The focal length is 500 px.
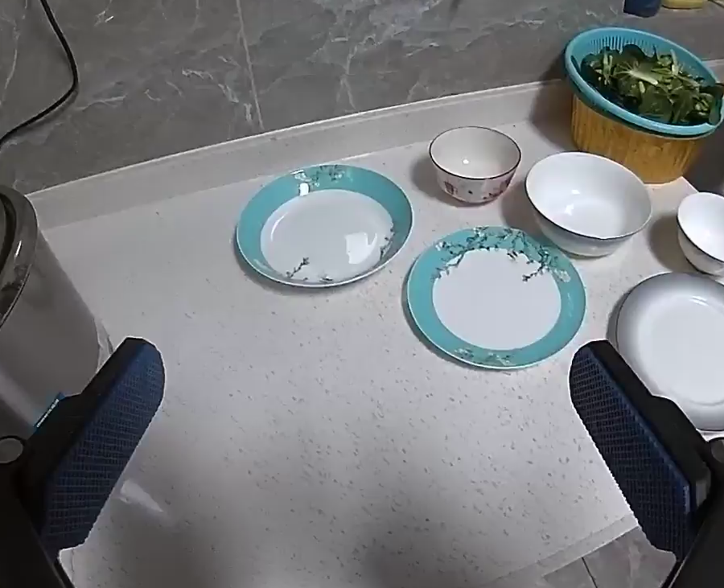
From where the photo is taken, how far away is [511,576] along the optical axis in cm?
34.5

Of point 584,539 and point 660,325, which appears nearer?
point 584,539

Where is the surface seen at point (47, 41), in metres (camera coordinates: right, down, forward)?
(-0.387, -0.287, 0.451)

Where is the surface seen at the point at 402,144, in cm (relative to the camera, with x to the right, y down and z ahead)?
(6.1, -22.2, 71.4)

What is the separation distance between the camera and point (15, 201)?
1.063ft

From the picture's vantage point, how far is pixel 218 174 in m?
0.664

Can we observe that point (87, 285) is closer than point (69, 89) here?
No

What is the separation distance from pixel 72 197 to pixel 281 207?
31.6cm

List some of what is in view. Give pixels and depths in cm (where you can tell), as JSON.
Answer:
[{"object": "large white bowl", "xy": [588, 203], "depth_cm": 60.0}, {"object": "deep teal-rimmed plate", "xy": [322, 228], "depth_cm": 60.2}, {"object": "small white bowl", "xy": [719, 233], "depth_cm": 52.3}, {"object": "small flowered bowl", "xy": [475, 165]}, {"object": "flat teal-rimmed plate", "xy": [495, 298], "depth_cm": 52.1}]

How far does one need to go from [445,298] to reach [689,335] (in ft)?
0.937

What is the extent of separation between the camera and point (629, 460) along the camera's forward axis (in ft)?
0.274

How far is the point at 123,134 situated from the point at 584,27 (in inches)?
28.21

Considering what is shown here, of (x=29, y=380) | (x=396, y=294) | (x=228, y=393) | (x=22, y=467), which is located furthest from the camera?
(x=396, y=294)

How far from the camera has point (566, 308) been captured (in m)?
0.497

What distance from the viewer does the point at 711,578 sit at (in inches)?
1.77

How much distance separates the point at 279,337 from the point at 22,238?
0.280 m

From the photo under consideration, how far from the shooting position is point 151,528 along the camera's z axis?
0.385 metres

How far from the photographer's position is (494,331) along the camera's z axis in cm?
49.5
